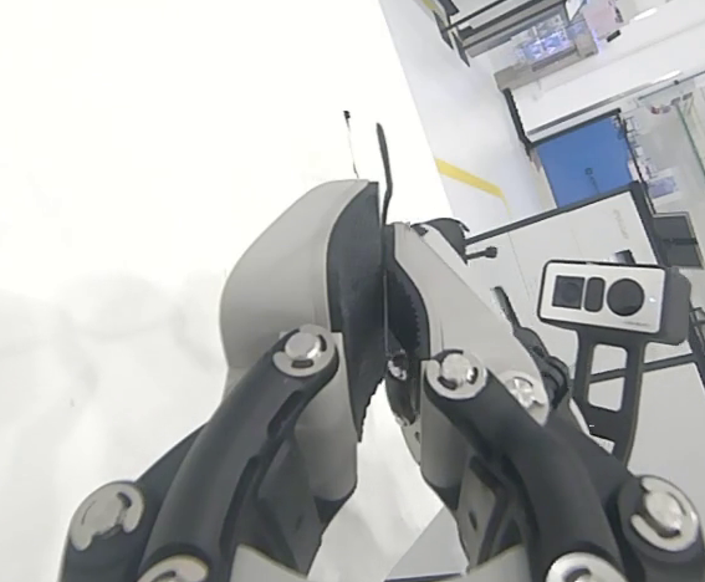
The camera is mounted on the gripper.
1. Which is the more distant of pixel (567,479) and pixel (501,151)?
Pixel (501,151).
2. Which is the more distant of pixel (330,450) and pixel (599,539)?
Pixel (330,450).
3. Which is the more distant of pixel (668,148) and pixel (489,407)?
Pixel (668,148).
